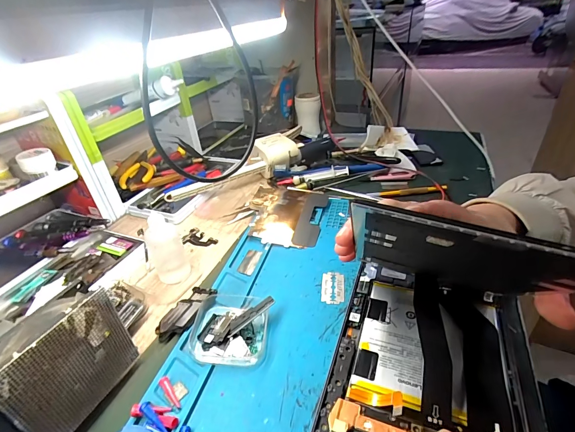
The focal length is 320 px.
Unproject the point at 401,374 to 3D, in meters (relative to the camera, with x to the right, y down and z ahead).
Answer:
(0.085, 0.118, 0.237)

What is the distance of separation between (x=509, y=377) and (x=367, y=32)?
1125 mm

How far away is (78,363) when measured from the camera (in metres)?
0.218

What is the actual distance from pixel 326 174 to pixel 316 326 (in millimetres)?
270

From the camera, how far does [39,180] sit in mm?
366

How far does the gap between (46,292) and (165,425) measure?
0.233 metres

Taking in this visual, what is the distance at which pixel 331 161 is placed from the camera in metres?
0.567

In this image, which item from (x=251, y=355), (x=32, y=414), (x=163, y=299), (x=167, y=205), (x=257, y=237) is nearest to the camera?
(x=32, y=414)

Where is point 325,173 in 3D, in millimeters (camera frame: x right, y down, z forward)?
(59, -67, 499)

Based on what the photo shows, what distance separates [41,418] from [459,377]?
0.282 meters

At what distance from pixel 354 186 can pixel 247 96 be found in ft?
0.975

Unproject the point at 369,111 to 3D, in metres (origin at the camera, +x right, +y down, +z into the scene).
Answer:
(0.320, -0.408, 1.248)

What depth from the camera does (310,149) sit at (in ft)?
1.826

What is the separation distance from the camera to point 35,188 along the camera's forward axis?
0.360m

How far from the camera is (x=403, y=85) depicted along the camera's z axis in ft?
6.788

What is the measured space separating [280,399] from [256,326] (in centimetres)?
6.7

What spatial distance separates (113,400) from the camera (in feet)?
0.820

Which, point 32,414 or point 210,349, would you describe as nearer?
point 32,414

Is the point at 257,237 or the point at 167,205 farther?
the point at 167,205

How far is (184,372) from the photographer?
256 millimetres

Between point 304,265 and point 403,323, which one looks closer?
point 403,323

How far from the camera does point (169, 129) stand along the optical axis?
59.5cm

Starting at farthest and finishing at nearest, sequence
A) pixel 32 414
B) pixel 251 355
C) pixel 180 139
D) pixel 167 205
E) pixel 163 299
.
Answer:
pixel 180 139 → pixel 167 205 → pixel 163 299 → pixel 251 355 → pixel 32 414
